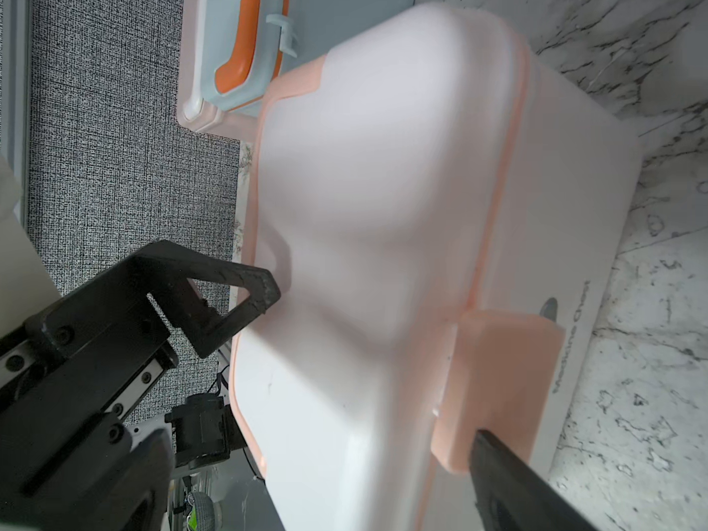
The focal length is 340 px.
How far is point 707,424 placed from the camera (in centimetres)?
16.9

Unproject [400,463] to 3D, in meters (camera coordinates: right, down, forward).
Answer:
(0.014, 0.060, 0.113)

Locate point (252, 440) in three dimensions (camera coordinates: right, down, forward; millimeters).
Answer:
(-59, 94, 190)

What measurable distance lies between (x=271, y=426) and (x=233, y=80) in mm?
243

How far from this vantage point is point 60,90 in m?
0.57

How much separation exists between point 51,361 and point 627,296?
0.28 m

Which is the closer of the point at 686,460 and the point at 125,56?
the point at 686,460

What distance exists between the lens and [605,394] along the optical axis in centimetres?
19.8

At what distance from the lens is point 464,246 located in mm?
104

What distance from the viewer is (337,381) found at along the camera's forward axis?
12.6 centimetres

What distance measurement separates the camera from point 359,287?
11.8 cm

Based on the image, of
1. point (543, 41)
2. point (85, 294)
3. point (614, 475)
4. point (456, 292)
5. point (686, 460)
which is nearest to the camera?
point (456, 292)

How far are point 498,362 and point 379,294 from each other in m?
0.04

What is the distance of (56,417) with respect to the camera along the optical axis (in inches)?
4.90

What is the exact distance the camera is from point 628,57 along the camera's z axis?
0.19 metres

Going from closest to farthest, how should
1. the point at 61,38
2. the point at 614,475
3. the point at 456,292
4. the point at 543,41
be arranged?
the point at 456,292
the point at 614,475
the point at 543,41
the point at 61,38

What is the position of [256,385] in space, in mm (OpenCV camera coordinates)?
(-56, 63, 187)

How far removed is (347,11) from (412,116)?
230 millimetres

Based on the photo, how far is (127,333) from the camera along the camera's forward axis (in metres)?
0.15

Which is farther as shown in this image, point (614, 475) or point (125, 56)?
point (125, 56)

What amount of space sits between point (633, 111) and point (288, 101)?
182mm

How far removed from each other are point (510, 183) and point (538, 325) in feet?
0.13

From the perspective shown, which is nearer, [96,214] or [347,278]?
[347,278]
